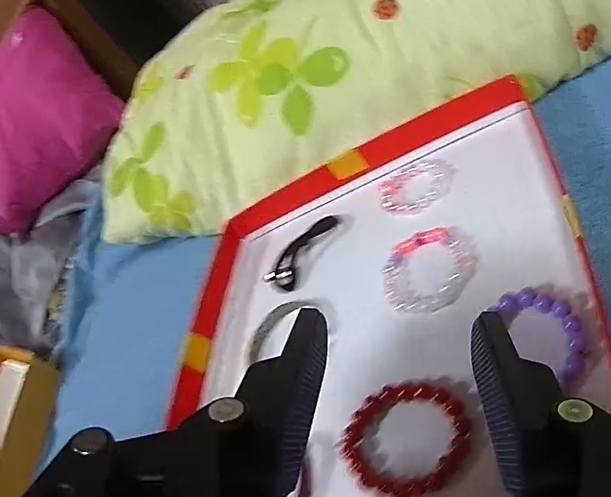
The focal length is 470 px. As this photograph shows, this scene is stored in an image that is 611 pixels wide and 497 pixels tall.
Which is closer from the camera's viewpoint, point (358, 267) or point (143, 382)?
point (358, 267)

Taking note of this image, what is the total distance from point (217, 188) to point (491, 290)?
0.28 meters

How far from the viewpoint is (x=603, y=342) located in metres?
0.16

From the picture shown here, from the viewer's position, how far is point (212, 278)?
14.79 inches

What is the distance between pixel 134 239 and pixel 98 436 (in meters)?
0.47

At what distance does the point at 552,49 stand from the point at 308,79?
18.4cm

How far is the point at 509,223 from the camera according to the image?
0.23m

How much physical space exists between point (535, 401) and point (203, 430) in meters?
0.06

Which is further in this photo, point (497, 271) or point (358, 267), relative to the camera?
point (358, 267)

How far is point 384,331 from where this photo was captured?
0.25 meters

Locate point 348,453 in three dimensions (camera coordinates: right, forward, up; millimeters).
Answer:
(18, 215, -101)

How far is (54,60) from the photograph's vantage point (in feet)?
2.48

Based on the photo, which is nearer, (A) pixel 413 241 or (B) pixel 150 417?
(A) pixel 413 241

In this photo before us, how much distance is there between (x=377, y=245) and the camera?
0.29 metres

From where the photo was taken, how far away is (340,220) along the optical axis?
336 millimetres

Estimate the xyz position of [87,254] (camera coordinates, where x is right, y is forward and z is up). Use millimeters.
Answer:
(-342, 677, -17)

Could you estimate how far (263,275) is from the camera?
1.203ft

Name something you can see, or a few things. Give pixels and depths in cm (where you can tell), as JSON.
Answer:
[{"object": "purple bracelet", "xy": [541, 331]}, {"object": "lid", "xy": [202, 331], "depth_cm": 34.8}]
